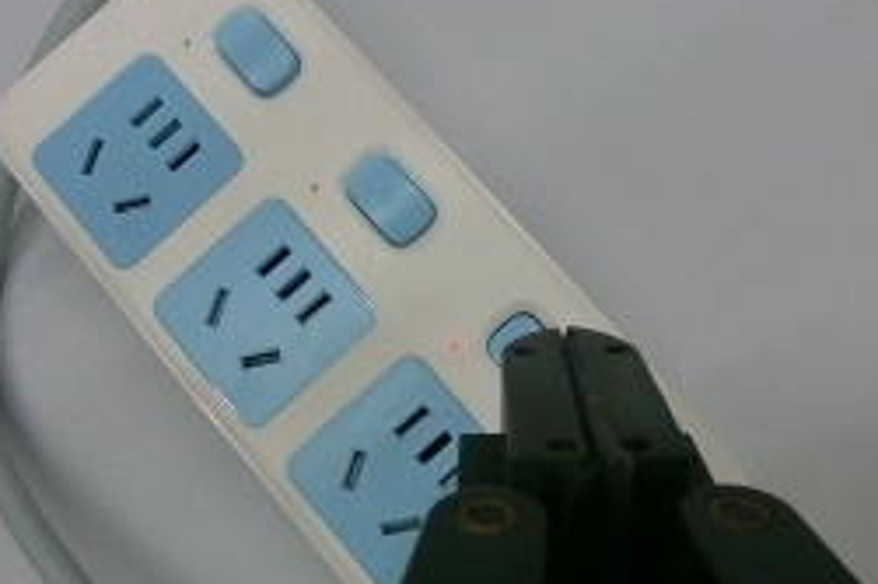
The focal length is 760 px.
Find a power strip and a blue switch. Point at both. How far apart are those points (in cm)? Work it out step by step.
Power strip: at (320, 271), depth ≈ 14.7 cm
Blue switch: at (253, 47), depth ≈ 15.2 cm
Offset in the image plane ≈ 4.8 cm
Depth offset = 15.2 − 14.7 = 0.5 cm
Total distance = √(offset in the image plane² + depth offset²) = √(4.8² + 0.5²) = 4.8 cm
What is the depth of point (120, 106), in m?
0.154
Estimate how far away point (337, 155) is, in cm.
14.9
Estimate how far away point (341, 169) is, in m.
0.149
